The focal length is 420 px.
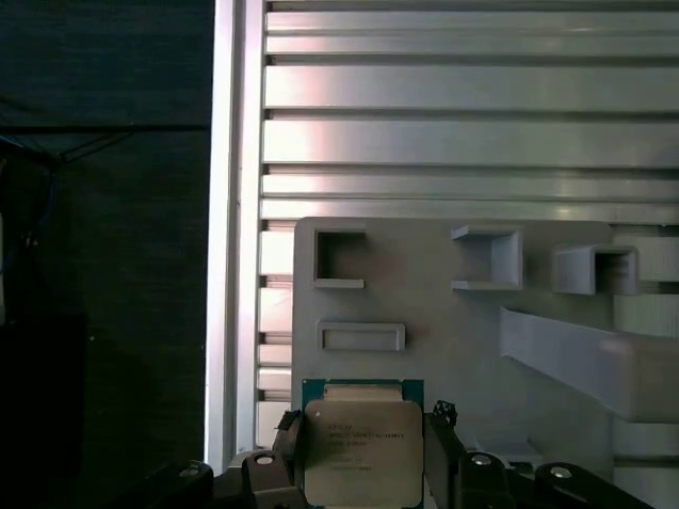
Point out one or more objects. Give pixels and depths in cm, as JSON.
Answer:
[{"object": "grey fixture plate", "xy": [446, 319], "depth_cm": 28.7}]

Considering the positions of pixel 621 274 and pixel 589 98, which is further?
pixel 589 98

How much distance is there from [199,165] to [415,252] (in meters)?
0.998

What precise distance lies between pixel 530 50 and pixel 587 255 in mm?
154

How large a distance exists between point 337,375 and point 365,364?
20 millimetres

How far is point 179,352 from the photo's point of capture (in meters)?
1.130

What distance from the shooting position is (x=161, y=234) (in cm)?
115.4

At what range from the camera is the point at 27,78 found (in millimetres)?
1203

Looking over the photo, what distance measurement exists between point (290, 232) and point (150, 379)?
1020mm

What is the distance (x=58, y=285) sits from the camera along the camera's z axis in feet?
3.809

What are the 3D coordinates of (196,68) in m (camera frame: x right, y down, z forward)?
(-0.398, -0.517, 1.175)

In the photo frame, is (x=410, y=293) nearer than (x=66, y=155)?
Yes

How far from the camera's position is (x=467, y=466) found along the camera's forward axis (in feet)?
0.355

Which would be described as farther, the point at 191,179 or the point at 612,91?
the point at 191,179

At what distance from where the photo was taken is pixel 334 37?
12.01 inches

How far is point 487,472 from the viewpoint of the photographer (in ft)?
0.344

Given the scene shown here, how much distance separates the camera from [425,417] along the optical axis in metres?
0.151

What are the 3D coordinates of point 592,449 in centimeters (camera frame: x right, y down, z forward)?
(17.1, 13.2, 28.2)
